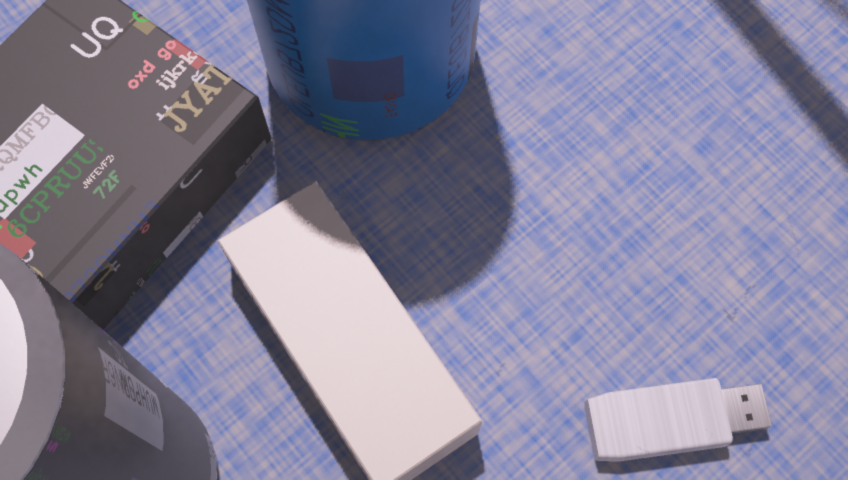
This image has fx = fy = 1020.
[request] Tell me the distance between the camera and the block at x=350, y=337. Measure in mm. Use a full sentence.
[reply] The camera sees the block at x=350, y=337 at a depth of 269 mm.
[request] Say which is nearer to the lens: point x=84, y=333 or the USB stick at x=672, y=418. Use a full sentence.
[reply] For point x=84, y=333 versus the USB stick at x=672, y=418, closer to the camera is point x=84, y=333.
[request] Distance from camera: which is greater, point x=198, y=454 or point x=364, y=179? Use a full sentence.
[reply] Of point x=198, y=454 and point x=364, y=179, the one sitting further away is point x=364, y=179.
